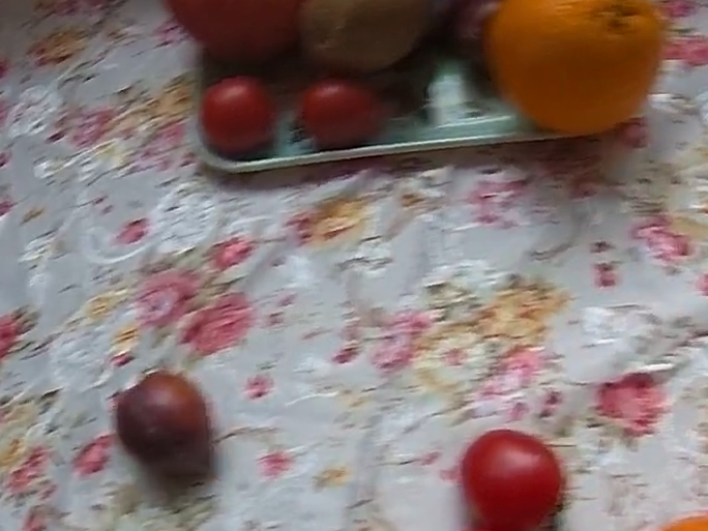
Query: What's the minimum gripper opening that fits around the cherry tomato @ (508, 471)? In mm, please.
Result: Around 31 millimetres
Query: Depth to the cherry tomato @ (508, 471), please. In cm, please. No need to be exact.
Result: Around 24 centimetres
